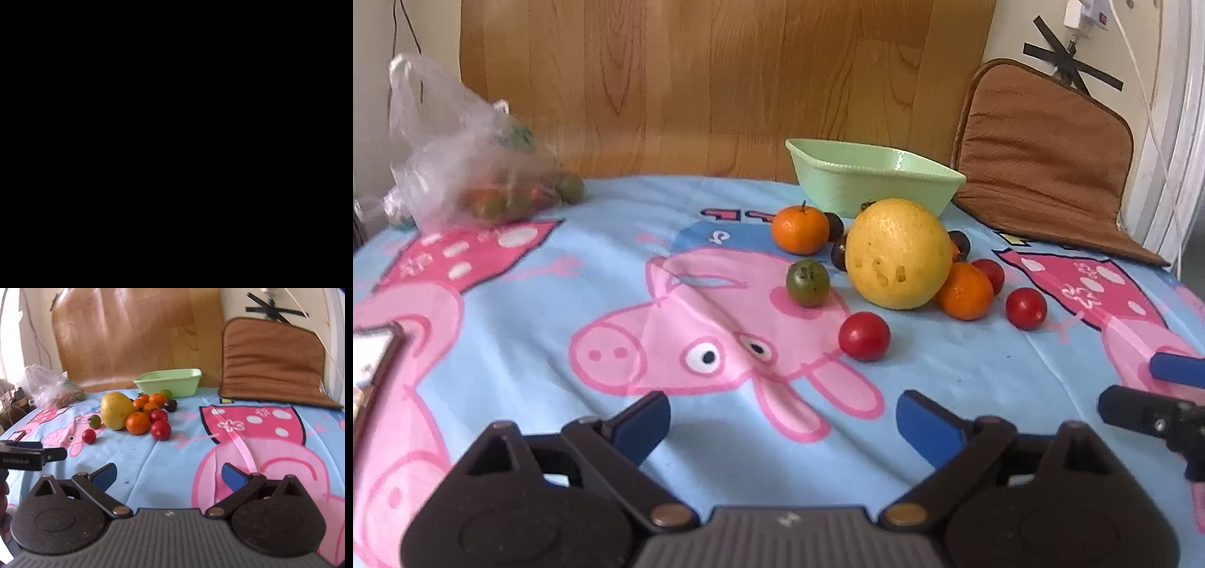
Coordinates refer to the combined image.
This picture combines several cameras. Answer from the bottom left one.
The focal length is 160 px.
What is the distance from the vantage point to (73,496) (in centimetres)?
7.4

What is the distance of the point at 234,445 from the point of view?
192 millimetres

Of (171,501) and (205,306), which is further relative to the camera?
(205,306)

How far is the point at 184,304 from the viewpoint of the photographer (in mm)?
371

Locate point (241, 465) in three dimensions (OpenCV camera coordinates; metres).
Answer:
(0.080, 0.042, 0.162)

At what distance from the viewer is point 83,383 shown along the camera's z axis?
0.659m

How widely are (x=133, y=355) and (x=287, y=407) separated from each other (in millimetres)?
498

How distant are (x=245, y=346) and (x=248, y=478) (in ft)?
1.430

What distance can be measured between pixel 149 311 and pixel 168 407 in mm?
352

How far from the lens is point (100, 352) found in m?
0.551

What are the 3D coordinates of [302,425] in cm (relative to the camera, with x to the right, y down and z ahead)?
(22.3, -0.2, 20.1)

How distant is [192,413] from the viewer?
29.0cm

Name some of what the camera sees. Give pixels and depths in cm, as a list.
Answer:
- large yellow citrus (116, 410): 24.3 cm
- pale green bowl (170, 382): 35.9 cm
- brown cushion (274, 363): 37.7 cm
- green tomato (94, 421): 28.1 cm

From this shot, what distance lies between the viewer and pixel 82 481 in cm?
7.5

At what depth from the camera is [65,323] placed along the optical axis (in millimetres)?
501

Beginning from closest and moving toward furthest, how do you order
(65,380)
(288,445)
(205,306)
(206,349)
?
(288,445) < (205,306) < (206,349) < (65,380)

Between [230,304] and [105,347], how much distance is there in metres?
0.464

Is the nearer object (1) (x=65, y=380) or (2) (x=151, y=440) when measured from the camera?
(2) (x=151, y=440)
